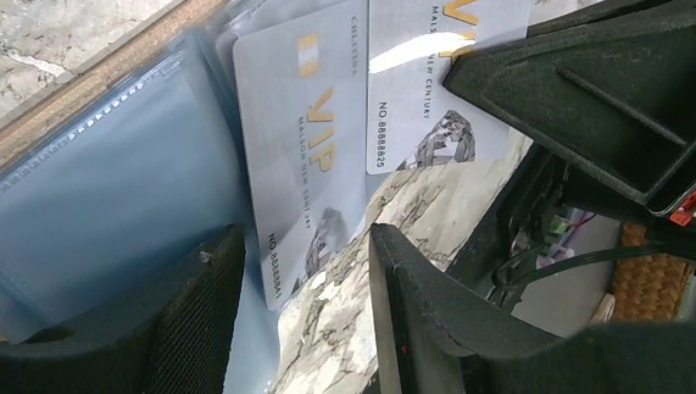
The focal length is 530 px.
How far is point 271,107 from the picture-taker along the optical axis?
0.140 m

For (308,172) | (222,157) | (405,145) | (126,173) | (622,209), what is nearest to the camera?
(126,173)

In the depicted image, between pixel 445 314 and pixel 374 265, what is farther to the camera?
pixel 374 265

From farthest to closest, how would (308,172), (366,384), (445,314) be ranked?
(366,384) → (308,172) → (445,314)

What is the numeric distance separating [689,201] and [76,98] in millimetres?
185

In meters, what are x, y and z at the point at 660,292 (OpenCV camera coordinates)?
(0.434, 0.131, 0.753)

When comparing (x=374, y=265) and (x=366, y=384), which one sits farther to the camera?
(x=366, y=384)

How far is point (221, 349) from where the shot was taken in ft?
0.394

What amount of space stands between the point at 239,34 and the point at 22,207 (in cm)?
6.3

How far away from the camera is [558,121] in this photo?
0.181 m

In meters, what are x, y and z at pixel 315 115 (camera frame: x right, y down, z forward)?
(-0.010, -0.024, 0.154)

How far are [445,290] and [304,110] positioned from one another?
0.074 metres

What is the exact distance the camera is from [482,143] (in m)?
0.192

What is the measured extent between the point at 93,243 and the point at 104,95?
32 mm

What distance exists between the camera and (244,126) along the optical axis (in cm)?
13.4

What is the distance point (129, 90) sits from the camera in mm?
110

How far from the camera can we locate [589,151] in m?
0.185

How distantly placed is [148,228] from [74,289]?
20 mm

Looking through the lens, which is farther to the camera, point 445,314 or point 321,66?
point 321,66

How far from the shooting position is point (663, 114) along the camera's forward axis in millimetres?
177

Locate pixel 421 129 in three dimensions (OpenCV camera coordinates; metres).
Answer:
(0.025, -0.024, 0.185)

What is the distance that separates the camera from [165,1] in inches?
4.55

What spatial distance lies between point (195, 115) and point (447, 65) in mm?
90
